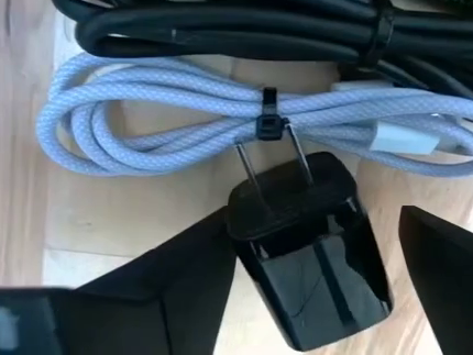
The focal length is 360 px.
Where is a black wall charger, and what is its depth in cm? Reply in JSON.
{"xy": [308, 239], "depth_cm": 8.3}
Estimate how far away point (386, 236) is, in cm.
12.2
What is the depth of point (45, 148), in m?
0.085
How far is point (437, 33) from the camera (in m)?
0.083
